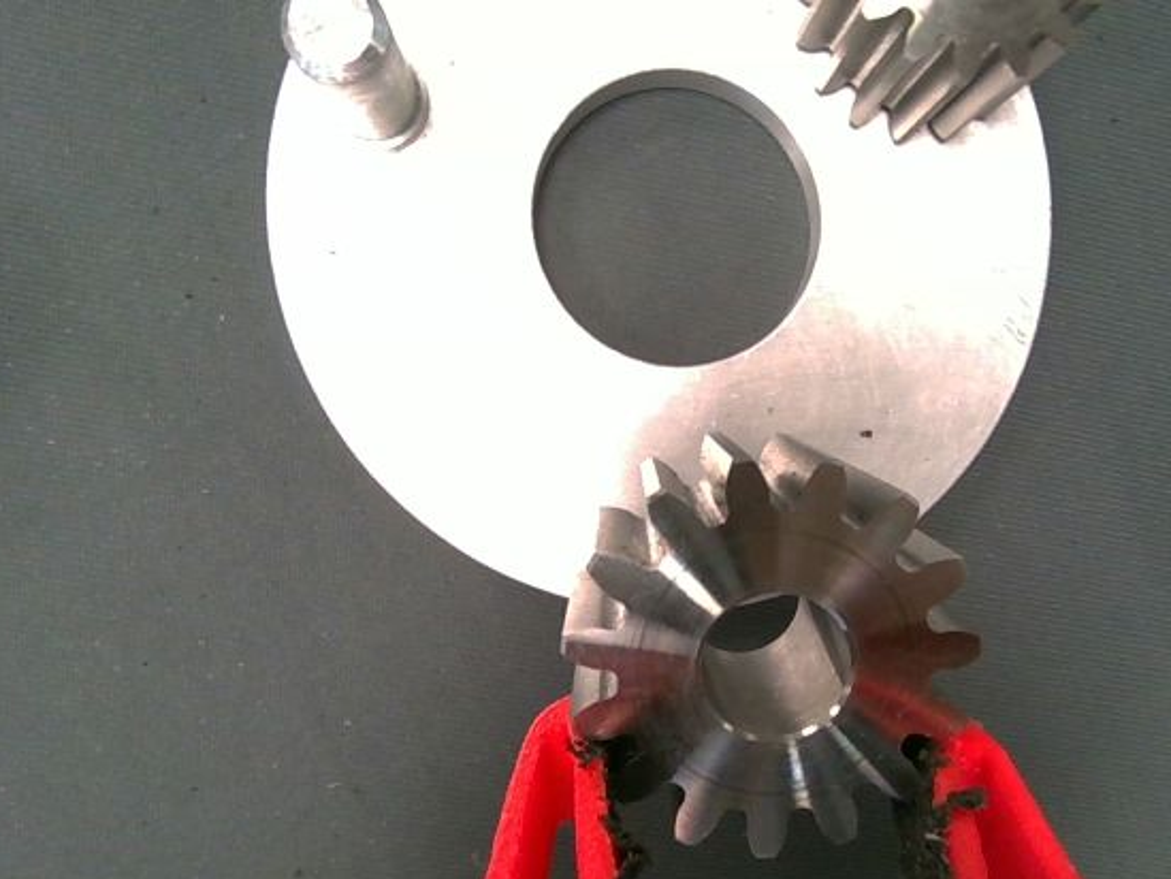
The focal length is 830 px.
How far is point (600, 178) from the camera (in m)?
0.145
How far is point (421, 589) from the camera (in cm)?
14.7
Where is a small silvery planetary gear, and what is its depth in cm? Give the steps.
Position in the image: (698, 617)
Edge pixels: (647, 508), (908, 792)
Apparent size = sqrt((908 - 647)^2 + (792 - 508)^2) = 386 px
Actual size: about 4.0 cm
Depth = focal length * actual size / apparent size = 830 * 4.0 / 386 = 8.6 cm
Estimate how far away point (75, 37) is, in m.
0.133
